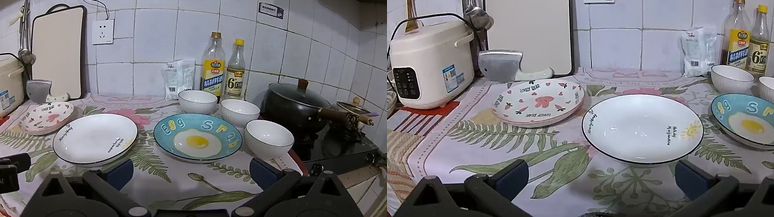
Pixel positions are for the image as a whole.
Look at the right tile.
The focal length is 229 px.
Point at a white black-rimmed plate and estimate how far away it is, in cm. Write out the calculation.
Location: (643, 129)
Endpoints: (581, 129), (703, 129)
Size in the image = 703 - 581 = 122 px
True size: about 20.0 cm
Depth = focal length * true size / size in the image = 229 * 20.0 / 122 = 37.5 cm
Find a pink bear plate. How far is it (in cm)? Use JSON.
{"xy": [538, 103], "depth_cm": 50.0}
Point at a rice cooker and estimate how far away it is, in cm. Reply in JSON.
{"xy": [431, 63], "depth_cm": 44.5}
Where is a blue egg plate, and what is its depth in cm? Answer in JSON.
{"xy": [753, 120], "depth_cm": 40.6}
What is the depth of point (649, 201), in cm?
27.6
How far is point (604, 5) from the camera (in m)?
0.601
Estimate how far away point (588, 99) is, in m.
0.522
